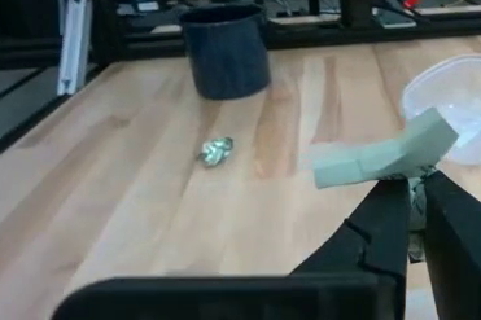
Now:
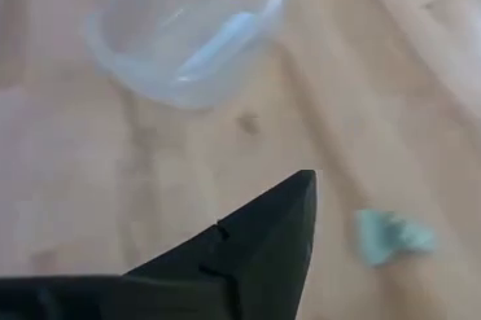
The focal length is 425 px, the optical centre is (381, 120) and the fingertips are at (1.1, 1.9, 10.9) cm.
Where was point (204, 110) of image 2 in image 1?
[477, 168]
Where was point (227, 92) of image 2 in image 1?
out of view
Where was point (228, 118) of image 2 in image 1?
out of view
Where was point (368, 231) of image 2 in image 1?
out of view
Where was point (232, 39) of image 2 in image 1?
out of view
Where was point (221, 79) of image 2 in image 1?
out of view
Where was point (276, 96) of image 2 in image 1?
out of view
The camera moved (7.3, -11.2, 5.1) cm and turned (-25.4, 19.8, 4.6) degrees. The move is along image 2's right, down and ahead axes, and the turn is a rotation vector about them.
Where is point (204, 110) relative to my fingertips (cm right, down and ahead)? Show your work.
Match in image 1: (477, 168)
Lens distortion: small
Without the rotation = (477, 168) rotated by (25.4, -19.8, -4.6) degrees = (323, -29)
Shift in y = -29 − 110 = -139 px
Pixels from centre = -29 − 120 = -149 px
Depth = (focal length × move down − pixels from centre × move ahead) ÷ shift = (425 × (-11.2) − (-149) × 5.1) ÷ (-139) = (-4760 − (-759.9)) ÷ (-139) = -4000.1 ÷ (-139) = 28.8 cm
Right of the camera = (x − centre x) × depth ÷ focal length = (204 − 381) × 28.8 ÷ 425 = -12.0 cm
Down from the camera = (y − centre y) × depth ÷ focal length = (110 − 120) × 28.8 ÷ 425 = -0.7 cm
From the fingertips = (right, down, depth) − fingertips = (-12.0, -0.7, 28.8) − (1.1, 1.9, 10.9) = (-13.1, -2.6, 17.9) cm
Would closing now pinch that exact spot? no
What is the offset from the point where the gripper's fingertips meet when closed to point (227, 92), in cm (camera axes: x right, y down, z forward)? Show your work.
Match in image 1: out of view, so can't triangulate
Estimated depth ≈ 29.8 cm
Right of the camera = (x − centre x) × depth ÷ focal length = (227 − 381) × 29.8 ÷ 425 = -10.8 cm
Down from the camera = (y − centre y) × depth ÷ focal length = (92 − 120) × 29.8 ÷ 425 = -2.0 cm
From the fingertips = (right, down, depth) − fingertips = (-10.8, -2.0, 29.8) − (1.1, 1.9, 10.9) = (-11.9, -3.9, 18.9) cm
Would closing now pinch that exact spot? no
